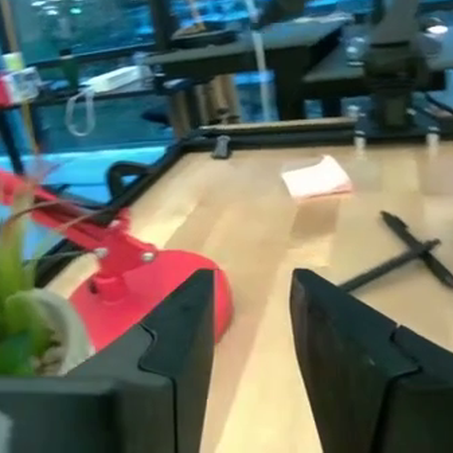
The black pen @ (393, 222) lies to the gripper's right.
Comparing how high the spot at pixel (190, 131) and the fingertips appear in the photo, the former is higher.
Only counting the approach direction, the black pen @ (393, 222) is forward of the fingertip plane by 13.5 in.
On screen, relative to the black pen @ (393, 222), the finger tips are lower.
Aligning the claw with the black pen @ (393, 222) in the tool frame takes 7.3 in right and 4.4 in down.
